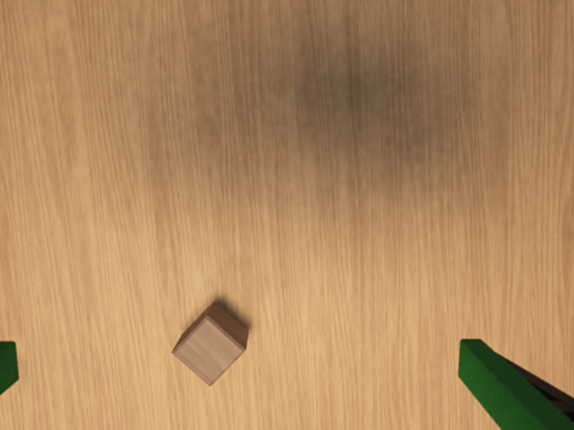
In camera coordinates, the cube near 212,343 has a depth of 22.6 centimetres.
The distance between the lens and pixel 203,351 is 22.6 centimetres.
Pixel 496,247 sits 25.6 centimetres from the camera.
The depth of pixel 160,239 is 24.8 centimetres.
